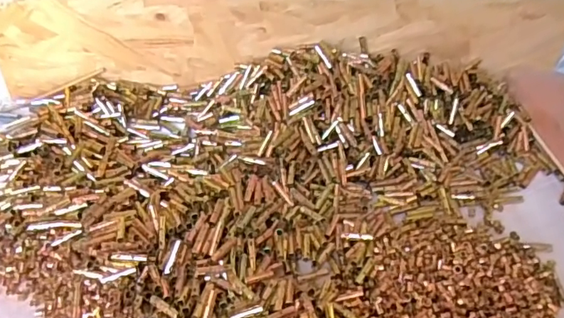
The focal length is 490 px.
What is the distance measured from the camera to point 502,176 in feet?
2.33

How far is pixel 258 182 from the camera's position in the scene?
0.64m

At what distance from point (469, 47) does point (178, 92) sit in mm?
476

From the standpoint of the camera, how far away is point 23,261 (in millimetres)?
567

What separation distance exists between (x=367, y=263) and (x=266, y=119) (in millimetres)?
251

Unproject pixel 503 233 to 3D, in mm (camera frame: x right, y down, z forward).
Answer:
(289, 97, 640)

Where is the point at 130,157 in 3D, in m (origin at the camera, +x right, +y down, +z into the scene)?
(-0.215, -0.002, 0.685)

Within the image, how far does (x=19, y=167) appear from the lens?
63.7 centimetres

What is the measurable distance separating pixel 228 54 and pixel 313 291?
40.2 cm

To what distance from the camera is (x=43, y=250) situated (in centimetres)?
57.2

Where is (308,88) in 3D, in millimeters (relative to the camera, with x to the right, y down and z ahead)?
(39, -102, 708)

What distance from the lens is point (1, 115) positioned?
779 mm

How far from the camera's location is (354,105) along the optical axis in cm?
71.6

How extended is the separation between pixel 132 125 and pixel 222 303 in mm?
363

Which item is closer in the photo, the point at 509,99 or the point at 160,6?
the point at 160,6

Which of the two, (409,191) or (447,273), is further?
(409,191)

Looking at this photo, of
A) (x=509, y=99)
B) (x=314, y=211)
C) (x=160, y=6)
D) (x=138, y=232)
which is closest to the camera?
(x=138, y=232)

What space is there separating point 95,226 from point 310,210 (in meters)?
0.27

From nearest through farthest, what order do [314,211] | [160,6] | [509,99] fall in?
[314,211], [160,6], [509,99]

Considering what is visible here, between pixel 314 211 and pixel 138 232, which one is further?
pixel 314 211

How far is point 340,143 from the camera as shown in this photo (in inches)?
27.40

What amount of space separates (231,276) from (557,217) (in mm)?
438

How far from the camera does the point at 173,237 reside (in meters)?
0.57
